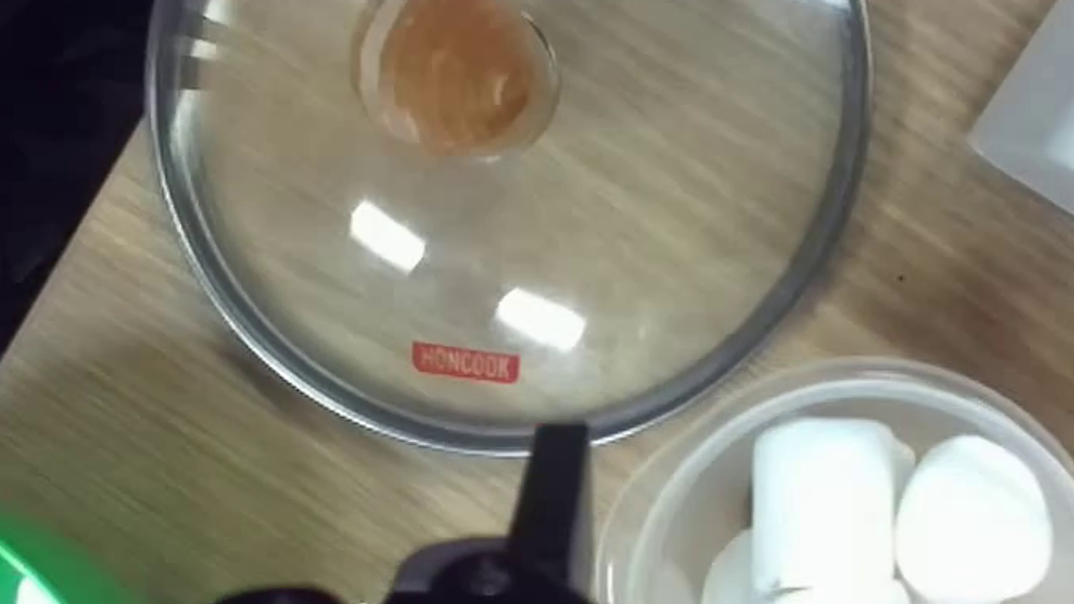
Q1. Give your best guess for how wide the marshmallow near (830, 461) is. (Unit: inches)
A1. 1.0 inches.

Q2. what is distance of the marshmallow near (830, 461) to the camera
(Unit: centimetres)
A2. 20.4 centimetres.

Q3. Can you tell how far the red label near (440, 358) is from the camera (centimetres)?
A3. 26.6 centimetres.

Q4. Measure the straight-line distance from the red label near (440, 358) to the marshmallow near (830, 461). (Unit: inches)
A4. 4.1 inches.

